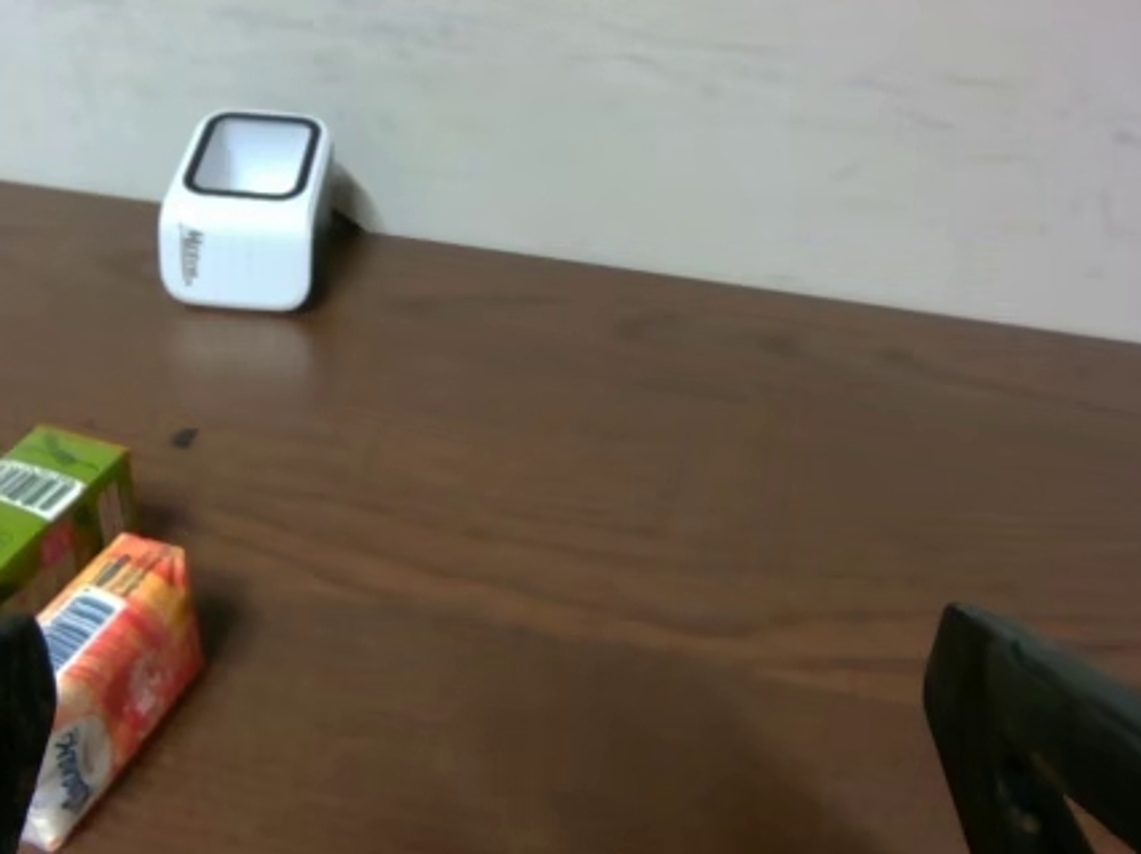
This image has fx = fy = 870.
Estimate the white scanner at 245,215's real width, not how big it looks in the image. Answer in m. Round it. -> That'd be about 0.09 m.
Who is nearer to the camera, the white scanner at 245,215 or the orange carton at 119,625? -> The orange carton is closer.
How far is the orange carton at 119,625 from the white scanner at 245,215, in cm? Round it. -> approx 29 cm
